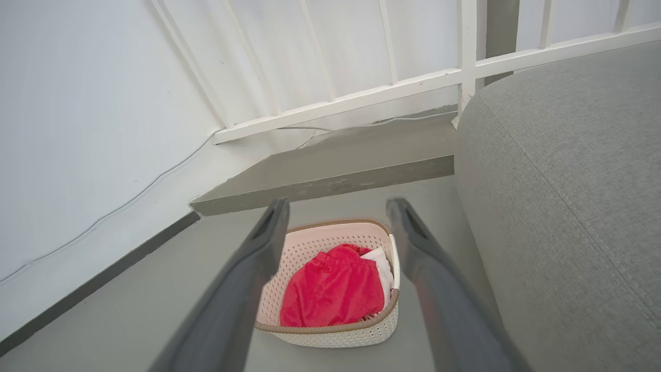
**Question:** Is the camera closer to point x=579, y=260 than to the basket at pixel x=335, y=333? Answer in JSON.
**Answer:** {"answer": true}

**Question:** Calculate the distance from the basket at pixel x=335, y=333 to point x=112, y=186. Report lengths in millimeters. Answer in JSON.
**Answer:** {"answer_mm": 841}

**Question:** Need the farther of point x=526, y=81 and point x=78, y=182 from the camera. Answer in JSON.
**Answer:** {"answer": "point x=78, y=182"}

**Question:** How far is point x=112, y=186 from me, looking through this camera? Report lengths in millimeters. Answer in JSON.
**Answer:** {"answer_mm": 790}

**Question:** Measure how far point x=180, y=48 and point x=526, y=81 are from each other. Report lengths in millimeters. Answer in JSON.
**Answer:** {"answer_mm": 875}

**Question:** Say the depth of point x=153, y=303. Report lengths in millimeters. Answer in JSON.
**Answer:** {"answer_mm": 726}

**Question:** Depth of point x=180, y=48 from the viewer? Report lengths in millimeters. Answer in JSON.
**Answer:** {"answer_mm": 745}

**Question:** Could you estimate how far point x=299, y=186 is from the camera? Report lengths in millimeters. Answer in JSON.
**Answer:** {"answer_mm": 847}

